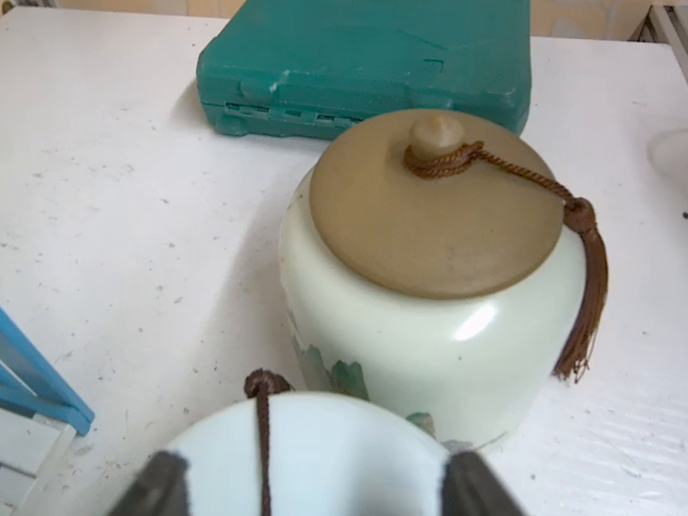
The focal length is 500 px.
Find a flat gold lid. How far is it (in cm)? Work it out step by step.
Pixel: (425, 232)
Opposite edges: (310, 204), (563, 204)
Span in the image = 563 - 310 = 253 px
Physical span ≈ 9.3 cm
Distance = focal length * physical span / span in the image = 500 * 9.3 / 253 = 18.4 cm
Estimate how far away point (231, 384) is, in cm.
25.7
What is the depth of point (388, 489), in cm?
11.3
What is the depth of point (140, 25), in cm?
54.3
